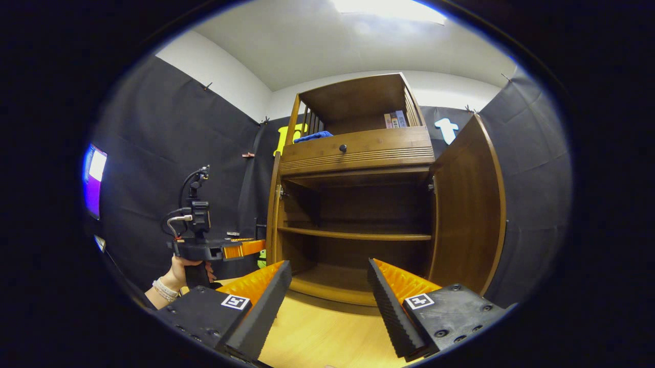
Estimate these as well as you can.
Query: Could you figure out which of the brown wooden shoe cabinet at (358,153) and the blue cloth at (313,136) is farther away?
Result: Of the brown wooden shoe cabinet at (358,153) and the blue cloth at (313,136), the more remote from the camera is the blue cloth.
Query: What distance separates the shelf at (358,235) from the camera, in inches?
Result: The depth of the shelf at (358,235) is 19.8 in.
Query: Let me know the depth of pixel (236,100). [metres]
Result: From the lens, pixel (236,100) is about 1.522 m away.
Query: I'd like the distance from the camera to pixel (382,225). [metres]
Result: Looking through the camera, pixel (382,225) is about 0.766 m away.
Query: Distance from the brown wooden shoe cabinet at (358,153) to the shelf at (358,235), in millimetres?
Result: Taking depth into account, the shelf at (358,235) and the brown wooden shoe cabinet at (358,153) are 303 mm apart.
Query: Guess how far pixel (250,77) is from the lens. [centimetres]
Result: Along the camera's viewing axis, pixel (250,77) is 168.5 cm out.
